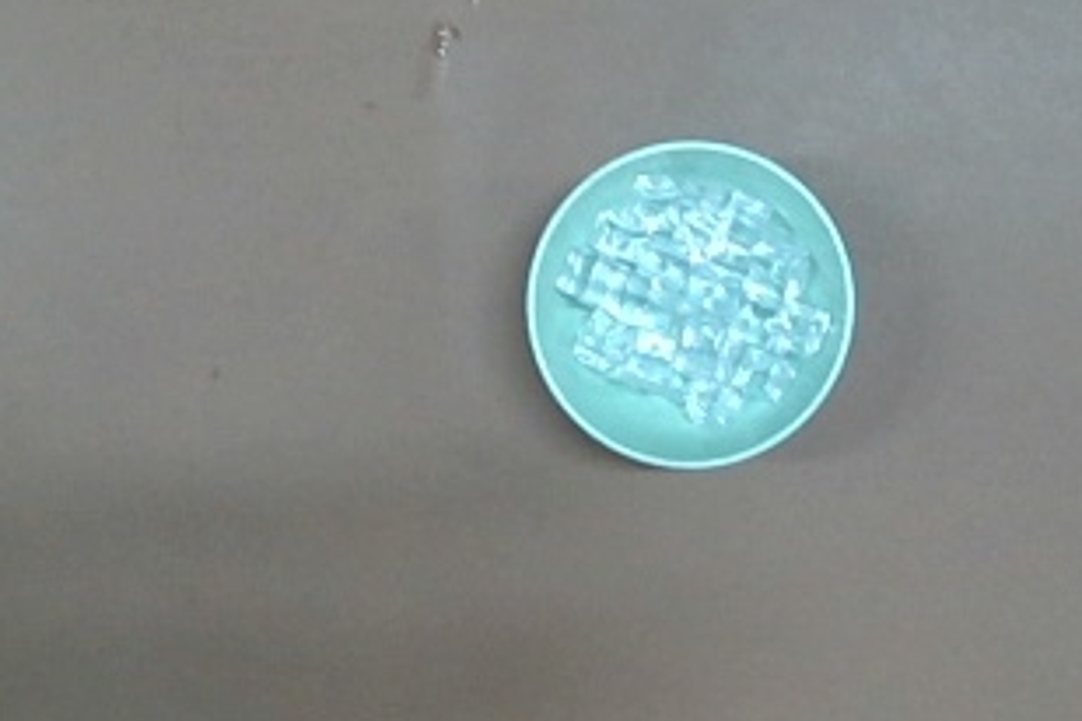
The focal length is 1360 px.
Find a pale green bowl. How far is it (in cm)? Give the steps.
Pixel: (642, 425)
Edges: (575, 420), (805, 190)
Size in the image = √((805 - 575)² + (420 - 190)²) = 325 px
Real size ≈ 13.6 cm
Distance = focal length · real size / size in the image = 1360 · 13.6 / 325 = 56.9 cm
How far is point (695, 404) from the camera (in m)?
0.591
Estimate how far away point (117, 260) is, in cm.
62.0
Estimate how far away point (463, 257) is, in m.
0.612
